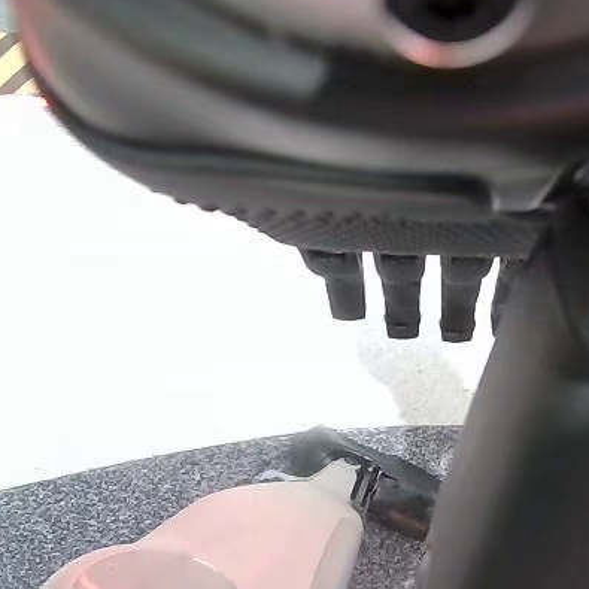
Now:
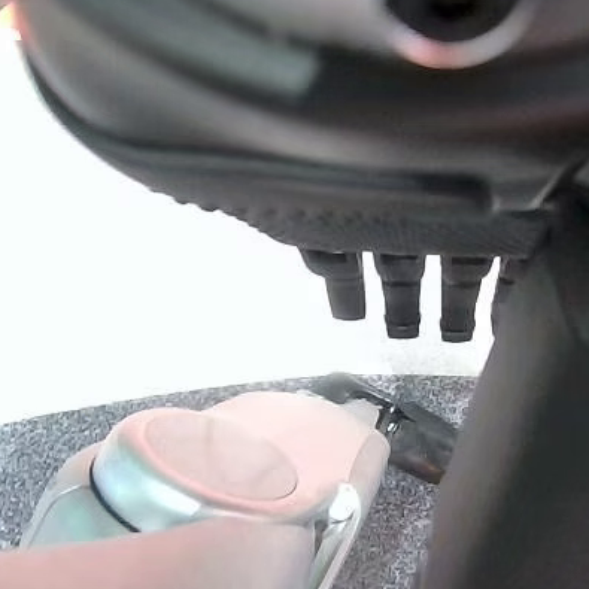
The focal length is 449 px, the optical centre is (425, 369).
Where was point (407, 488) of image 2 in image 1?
[393, 546]
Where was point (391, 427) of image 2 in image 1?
[370, 488]
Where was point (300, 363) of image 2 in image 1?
[278, 420]
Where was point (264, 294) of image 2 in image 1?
[240, 351]
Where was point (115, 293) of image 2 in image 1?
[90, 358]
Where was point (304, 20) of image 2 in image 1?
on the gripper
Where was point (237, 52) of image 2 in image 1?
on the gripper
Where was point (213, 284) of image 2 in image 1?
[189, 343]
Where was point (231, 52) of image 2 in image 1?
on the gripper
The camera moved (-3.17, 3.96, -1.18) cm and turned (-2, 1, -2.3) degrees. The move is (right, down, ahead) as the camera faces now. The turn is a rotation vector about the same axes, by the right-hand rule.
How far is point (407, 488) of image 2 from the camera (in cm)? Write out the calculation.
In image 1: (393, 546)
Lens distortion: small
Without the rotation = (393, 546) rotated by (2, -1, 2.3) degrees = (379, 527)
Disparity in y = 527 - 488 = 39 px
Pixels from centre = 527 - 369 = 158 px
Depth = (focal length * move down - pixels from centre * move ahead) / disparity = (449 * 3.96 - 158 * (-1.18)) / 39 = (1778.04 - (-186.44)) / 39 = 1964.48 / 39 = 50.4 cm
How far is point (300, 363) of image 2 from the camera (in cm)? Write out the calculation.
In image 1: (278, 420)
Lens distortion: small
Without the rotation = (278, 420) rotated by (2, -1, 2.3) degrees = (268, 398)
Disparity in y = 398 - 363 = 35 px
Pixels from centre = 398 - 369 = 29 px
Depth = (focal length * move down - pixels from centre * move ahead) / disparity = (449 * 3.96 - 29 * (-1.18)) / 35 = (1778.04 - (-34.22)) / 35 = 1812.26 / 35 = 51.8 cm
